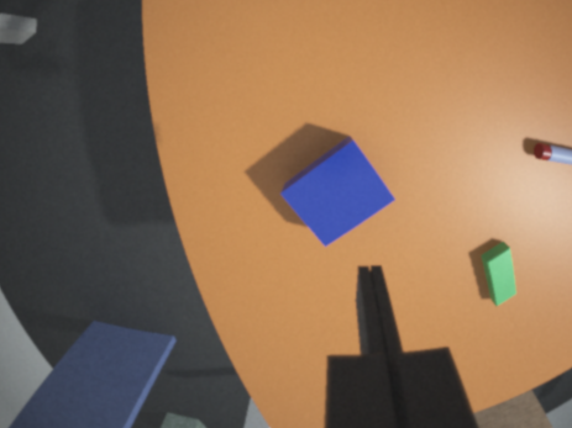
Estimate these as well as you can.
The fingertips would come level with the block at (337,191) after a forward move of 10.5 cm.
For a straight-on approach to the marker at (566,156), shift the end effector 23.2 cm right and 3.5 cm up.
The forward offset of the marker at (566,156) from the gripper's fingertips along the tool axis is 12.6 cm.
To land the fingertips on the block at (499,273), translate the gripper 16.9 cm right, 9.5 cm down and 12.2 cm forward.
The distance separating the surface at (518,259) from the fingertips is 26.7 cm.
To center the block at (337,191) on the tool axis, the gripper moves 1.0 cm left and 0.3 cm up.
